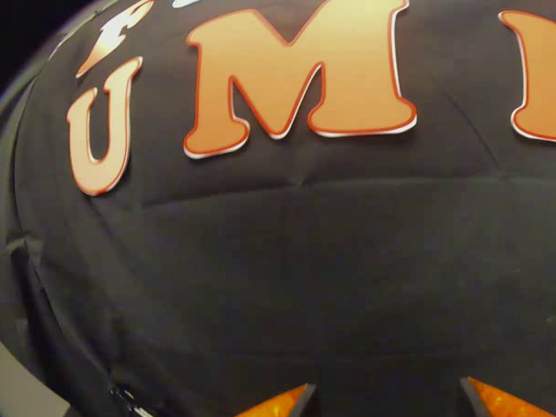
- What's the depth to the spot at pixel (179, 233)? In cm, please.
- Maybe 55.8 centimetres.
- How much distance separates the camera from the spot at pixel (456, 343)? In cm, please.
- 43.5 centimetres.
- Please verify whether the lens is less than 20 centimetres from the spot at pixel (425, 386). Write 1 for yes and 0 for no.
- 0
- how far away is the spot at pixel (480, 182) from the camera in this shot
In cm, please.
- 37.5 centimetres.
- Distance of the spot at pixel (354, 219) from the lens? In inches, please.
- Estimated at 17.6 inches.
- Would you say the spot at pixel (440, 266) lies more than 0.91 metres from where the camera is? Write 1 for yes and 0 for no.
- 0
